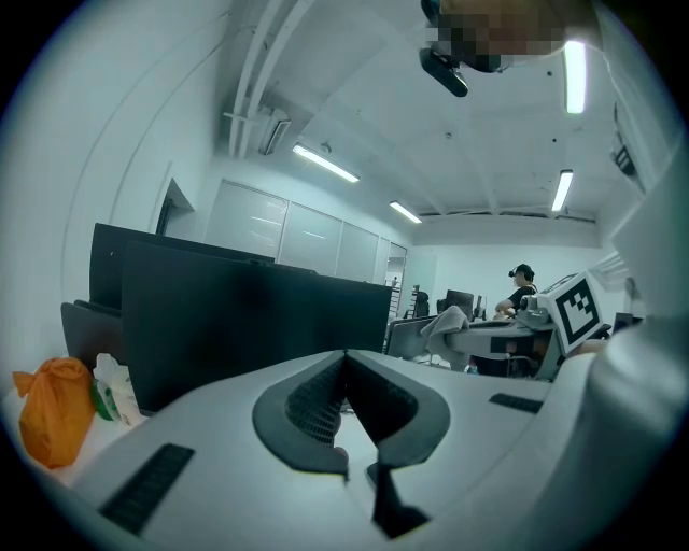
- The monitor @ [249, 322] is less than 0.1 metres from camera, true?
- No.
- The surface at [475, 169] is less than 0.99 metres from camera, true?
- No.
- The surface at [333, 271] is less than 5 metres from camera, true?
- Yes.
